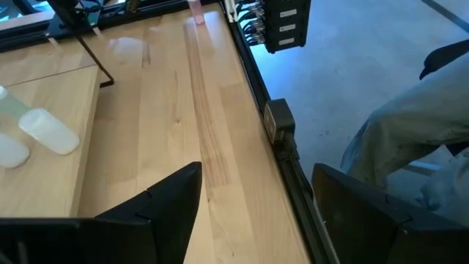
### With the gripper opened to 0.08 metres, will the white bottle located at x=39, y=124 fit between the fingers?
yes

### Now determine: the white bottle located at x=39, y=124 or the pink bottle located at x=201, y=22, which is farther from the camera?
the pink bottle

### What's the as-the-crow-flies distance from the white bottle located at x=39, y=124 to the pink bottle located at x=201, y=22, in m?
0.391 metres

